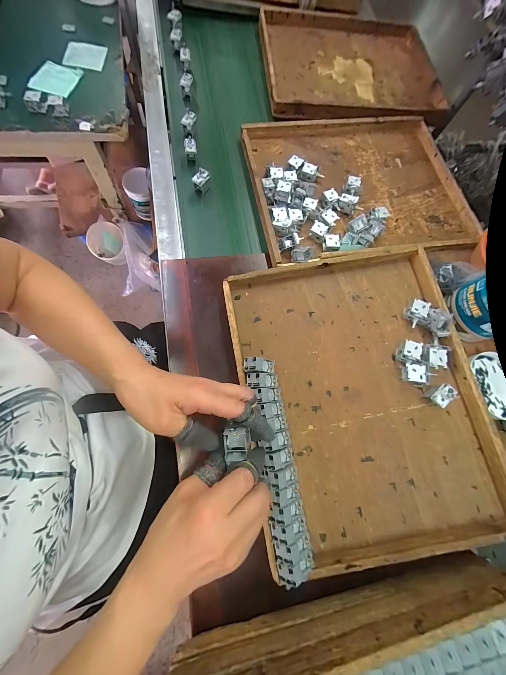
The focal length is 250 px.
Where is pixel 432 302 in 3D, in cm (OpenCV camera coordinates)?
(32.7, -6.3, 46.1)

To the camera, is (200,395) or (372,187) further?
(372,187)

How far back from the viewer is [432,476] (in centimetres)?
41.3

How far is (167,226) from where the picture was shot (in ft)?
1.784

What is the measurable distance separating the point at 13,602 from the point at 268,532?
0.994ft

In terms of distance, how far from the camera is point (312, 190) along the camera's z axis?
56.0cm

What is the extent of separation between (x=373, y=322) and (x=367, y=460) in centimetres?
24.2

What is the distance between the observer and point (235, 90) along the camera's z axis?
79.6cm

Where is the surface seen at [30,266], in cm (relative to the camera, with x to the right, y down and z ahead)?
(-24.8, -7.9, 28.2)

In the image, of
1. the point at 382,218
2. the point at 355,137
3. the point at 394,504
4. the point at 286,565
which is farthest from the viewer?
the point at 355,137

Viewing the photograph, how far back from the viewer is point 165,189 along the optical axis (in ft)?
1.841

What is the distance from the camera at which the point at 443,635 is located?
0.293m

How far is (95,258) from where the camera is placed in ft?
4.170

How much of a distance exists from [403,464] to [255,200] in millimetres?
586

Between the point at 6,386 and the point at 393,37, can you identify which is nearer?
the point at 6,386

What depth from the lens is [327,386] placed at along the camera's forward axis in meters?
0.454

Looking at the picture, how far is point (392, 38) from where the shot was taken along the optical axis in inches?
26.85

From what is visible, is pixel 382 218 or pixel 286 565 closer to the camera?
pixel 286 565

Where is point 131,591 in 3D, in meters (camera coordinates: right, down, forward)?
(-0.100, 0.209, 0.208)

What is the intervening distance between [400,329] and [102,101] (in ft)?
2.651

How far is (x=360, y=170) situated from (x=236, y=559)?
75.4 centimetres

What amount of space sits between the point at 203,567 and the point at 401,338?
1.476ft

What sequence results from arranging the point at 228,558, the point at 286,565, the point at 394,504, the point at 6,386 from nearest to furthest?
the point at 6,386 < the point at 228,558 < the point at 286,565 < the point at 394,504
